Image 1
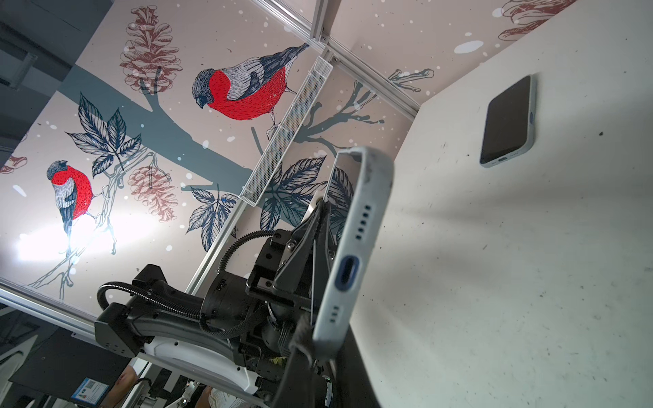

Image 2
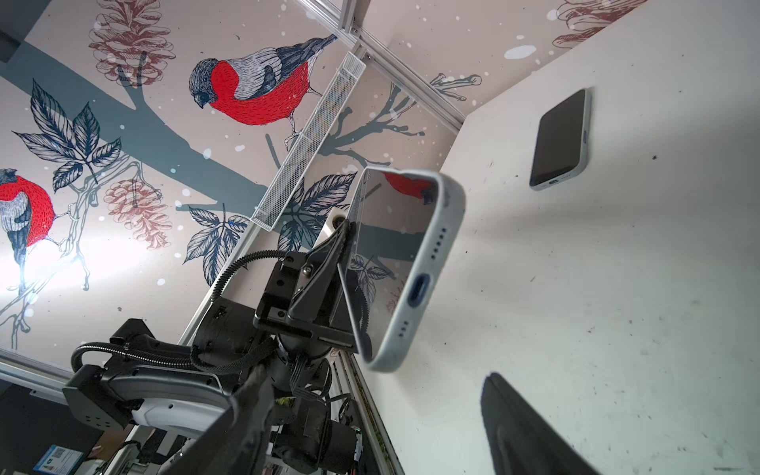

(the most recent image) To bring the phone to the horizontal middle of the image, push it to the left.
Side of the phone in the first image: right.
